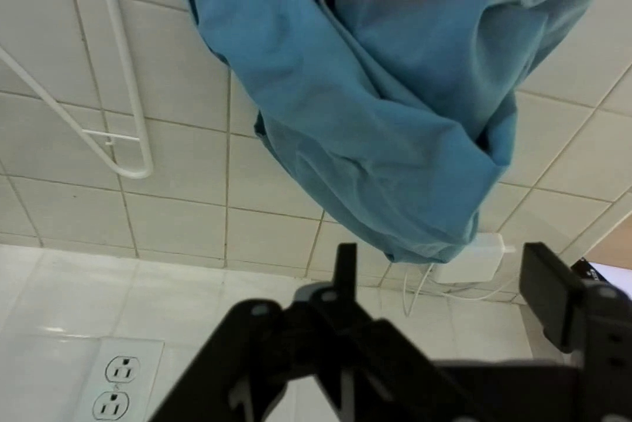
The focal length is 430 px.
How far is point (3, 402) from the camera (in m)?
0.449
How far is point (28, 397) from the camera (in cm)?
45.8
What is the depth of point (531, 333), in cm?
67.4
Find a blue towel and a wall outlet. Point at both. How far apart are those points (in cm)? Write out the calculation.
Blue towel: pixel (336, 69), depth ~ 22.8 cm
Wall outlet: pixel (113, 400), depth ~ 47.5 cm
Gap across the image ~ 38.6 cm
Depth gap = 47.5 - 22.8 = 24.7 cm
Total distance = sqrt(gap across the image**2 + depth gap**2) = sqrt(38.6**2 + 24.7**2) = 45.8 cm
